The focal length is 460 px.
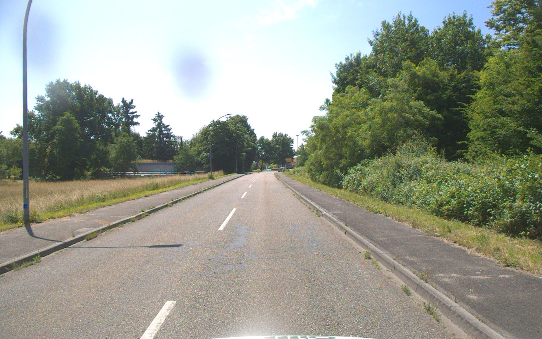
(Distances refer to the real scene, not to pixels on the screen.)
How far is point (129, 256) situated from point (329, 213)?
761 centimetres

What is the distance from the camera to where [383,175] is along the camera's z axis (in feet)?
82.9

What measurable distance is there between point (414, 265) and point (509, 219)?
5.73m

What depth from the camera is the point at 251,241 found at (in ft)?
31.0

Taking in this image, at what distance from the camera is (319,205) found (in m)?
17.5

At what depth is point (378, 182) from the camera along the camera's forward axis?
2427 cm

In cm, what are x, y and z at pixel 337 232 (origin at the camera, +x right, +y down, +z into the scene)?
(149, 150, 1094)

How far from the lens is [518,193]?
11521mm

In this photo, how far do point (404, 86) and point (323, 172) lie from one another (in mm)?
9385

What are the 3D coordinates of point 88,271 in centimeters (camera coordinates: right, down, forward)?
(-284, 152, 690)

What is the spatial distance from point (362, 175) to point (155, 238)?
20281 mm

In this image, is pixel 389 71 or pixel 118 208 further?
pixel 389 71

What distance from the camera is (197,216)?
1469 centimetres

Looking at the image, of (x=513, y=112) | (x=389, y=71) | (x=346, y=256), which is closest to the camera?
(x=346, y=256)

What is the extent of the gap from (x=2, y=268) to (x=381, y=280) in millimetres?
5768

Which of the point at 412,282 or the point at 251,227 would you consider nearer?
the point at 412,282

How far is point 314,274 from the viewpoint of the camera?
657 cm

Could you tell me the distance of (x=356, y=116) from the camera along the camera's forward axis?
35.9 m

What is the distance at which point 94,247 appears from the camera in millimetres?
9136

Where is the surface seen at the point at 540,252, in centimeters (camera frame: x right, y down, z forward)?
(438, 134, 753)

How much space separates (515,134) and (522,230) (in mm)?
14353

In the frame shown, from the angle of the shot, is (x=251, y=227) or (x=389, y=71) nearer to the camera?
(x=251, y=227)

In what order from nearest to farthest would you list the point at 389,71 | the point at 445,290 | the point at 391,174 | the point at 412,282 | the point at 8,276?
1. the point at 445,290
2. the point at 412,282
3. the point at 8,276
4. the point at 391,174
5. the point at 389,71
